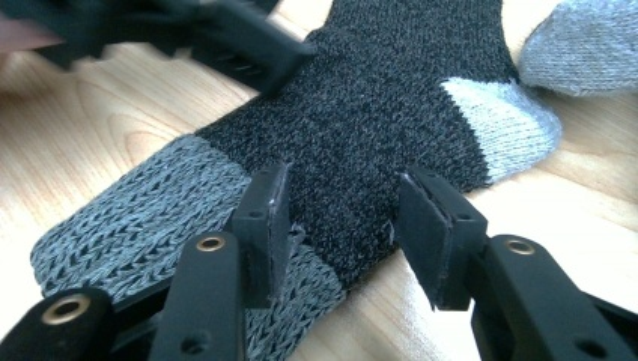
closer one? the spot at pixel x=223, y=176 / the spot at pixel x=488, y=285 spot at pixel x=488, y=285
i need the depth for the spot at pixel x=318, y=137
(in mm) 113
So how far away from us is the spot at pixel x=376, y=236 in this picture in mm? 95
